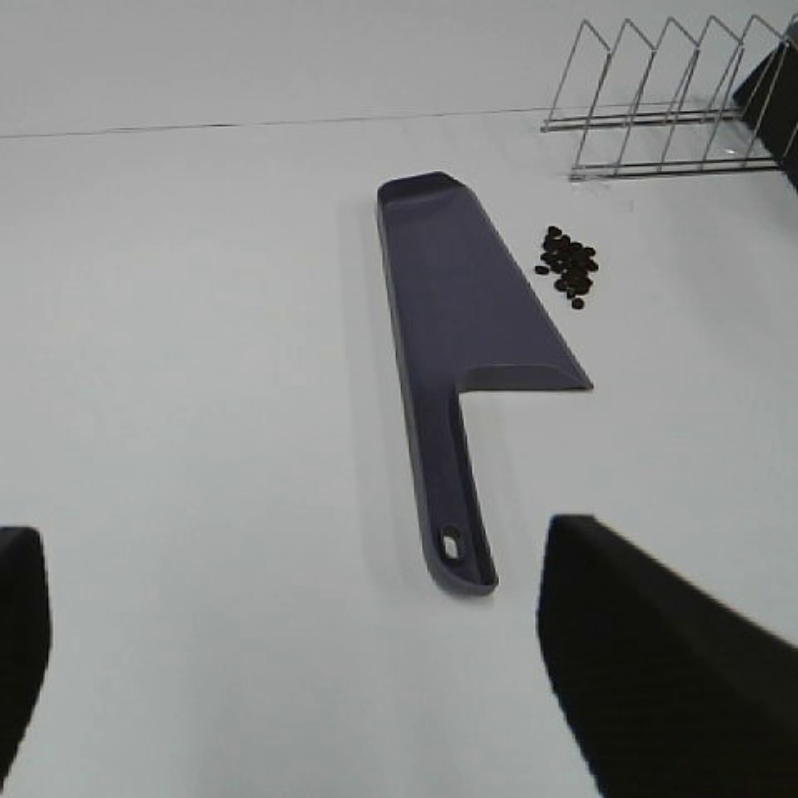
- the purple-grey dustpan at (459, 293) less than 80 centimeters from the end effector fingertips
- Yes
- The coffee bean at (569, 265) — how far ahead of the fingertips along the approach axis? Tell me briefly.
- The approach depth from the fingertips to the coffee bean at (569, 265) is about 36.0 centimeters.
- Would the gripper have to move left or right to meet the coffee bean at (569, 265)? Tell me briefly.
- Measured against the claw, the coffee bean at (569, 265) lies right.
